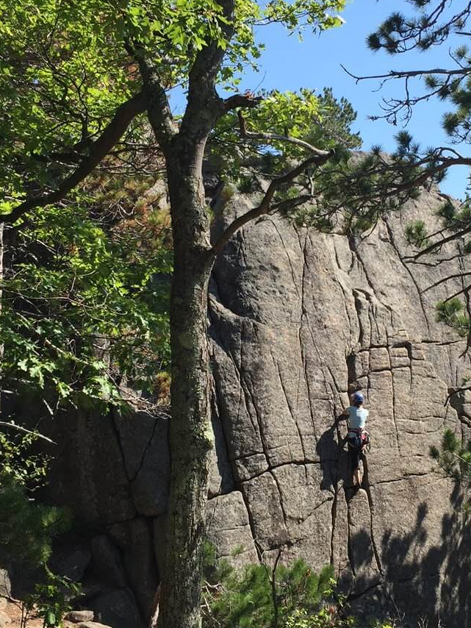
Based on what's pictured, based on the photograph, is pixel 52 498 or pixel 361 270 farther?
pixel 361 270

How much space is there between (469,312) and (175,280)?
352 inches

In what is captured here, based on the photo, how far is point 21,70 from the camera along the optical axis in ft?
32.8

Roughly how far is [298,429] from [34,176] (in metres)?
8.76

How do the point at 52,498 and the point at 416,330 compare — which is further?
the point at 416,330

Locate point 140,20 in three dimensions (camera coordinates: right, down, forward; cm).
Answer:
(-72, -223, 660)

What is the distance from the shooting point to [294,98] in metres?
10.4

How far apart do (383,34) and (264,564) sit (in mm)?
8599

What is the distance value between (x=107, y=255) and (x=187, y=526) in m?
3.88

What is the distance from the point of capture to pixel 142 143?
12.0m

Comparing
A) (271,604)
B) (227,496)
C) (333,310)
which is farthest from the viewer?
(333,310)

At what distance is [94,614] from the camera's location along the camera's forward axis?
13935mm

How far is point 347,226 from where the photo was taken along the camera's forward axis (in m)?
13.1

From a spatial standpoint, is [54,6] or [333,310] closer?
[54,6]

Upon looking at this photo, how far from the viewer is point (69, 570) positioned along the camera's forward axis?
1464 centimetres

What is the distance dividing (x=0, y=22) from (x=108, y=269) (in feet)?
9.57

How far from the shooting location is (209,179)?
17.8 m

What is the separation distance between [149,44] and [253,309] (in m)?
9.97

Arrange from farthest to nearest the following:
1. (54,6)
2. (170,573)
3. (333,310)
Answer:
1. (333,310)
2. (54,6)
3. (170,573)

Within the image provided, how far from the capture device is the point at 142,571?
48.2ft

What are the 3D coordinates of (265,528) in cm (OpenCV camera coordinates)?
(54, 377, 1525)

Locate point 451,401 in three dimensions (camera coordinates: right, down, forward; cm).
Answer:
(450, 182, 1787)

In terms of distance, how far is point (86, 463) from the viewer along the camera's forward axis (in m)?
15.2
